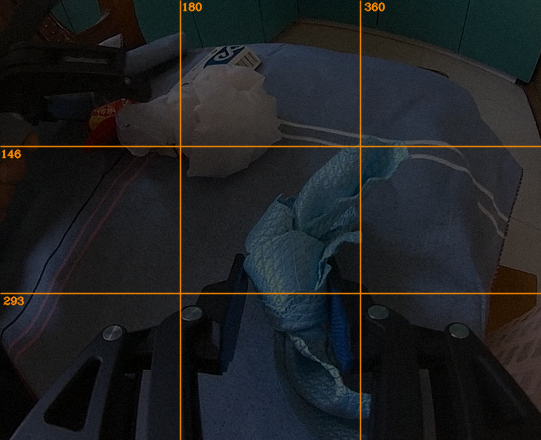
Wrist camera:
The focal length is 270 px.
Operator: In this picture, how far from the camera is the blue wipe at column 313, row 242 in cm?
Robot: ~10.5 centimetres
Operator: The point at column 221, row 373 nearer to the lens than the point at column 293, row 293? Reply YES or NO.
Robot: YES
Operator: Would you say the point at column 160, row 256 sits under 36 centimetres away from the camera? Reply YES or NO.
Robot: YES
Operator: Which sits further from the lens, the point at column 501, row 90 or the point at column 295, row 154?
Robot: the point at column 501, row 90
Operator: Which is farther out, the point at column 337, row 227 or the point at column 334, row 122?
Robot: the point at column 334, row 122
